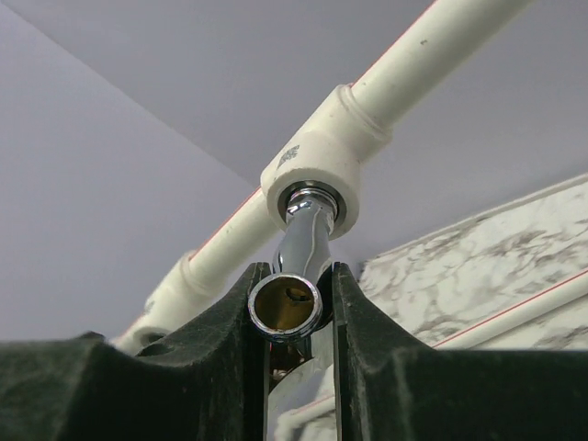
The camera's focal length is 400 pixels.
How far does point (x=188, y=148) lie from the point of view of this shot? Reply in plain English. Point (x=188, y=148) has a depth from the camera of 87.1 centimetres.
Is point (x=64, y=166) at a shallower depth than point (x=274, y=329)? No
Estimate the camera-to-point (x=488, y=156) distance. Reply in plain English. Point (x=488, y=156) has a depth from the camera of 60.2 centimetres.
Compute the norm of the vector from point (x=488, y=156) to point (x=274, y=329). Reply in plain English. Straight-line distance, point (x=488, y=156) to point (x=274, y=329): 59.7 centimetres.
